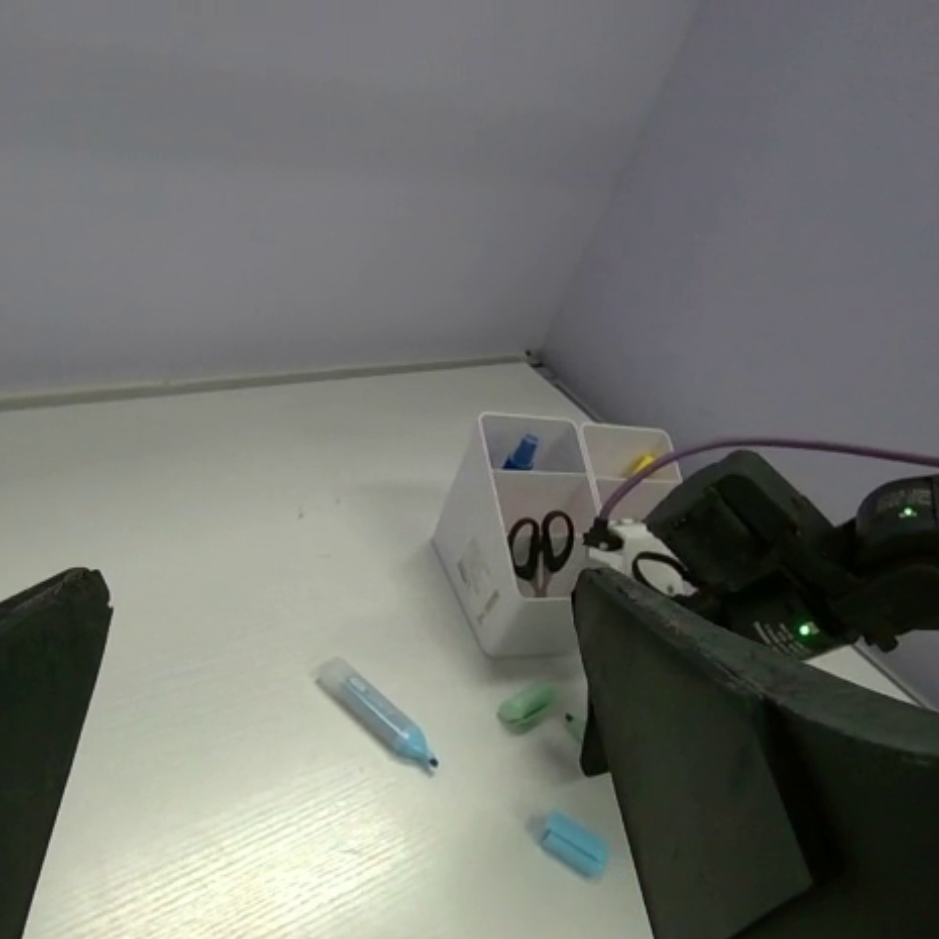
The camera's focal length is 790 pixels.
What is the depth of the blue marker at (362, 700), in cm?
53.5
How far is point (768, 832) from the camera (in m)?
0.079
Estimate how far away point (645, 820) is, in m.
0.115
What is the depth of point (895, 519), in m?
0.393
